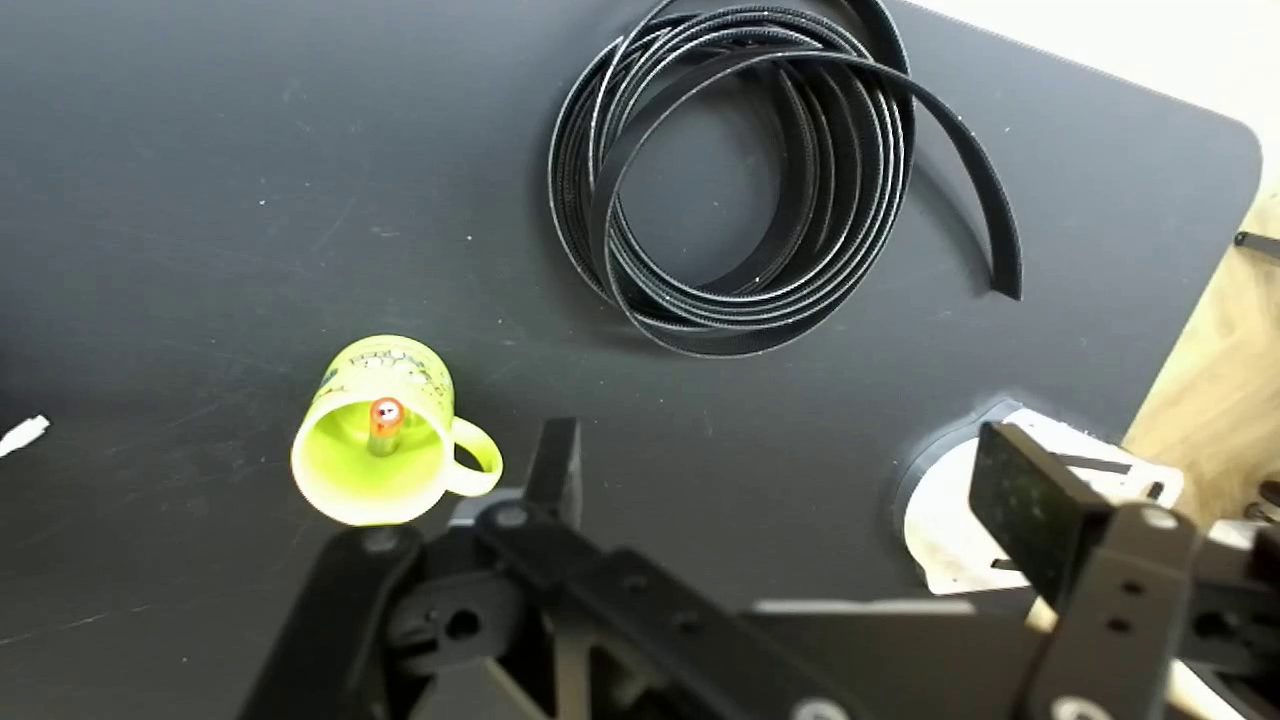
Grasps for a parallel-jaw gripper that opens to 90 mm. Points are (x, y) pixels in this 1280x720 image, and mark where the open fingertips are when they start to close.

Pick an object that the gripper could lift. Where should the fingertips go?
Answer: [[297, 395], [460, 401]]

